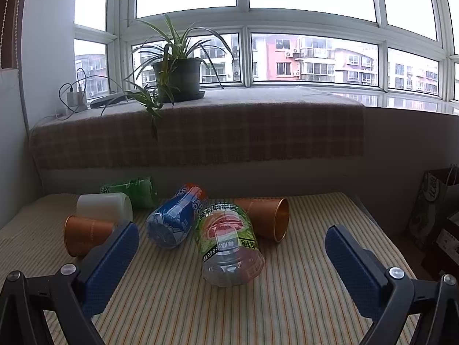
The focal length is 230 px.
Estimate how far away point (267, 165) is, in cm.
52.9
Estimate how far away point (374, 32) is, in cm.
115.0
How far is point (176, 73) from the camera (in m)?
0.581
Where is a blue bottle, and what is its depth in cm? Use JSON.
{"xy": [175, 219], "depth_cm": 33.3}
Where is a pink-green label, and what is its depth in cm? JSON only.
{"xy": [228, 241], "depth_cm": 25.2}
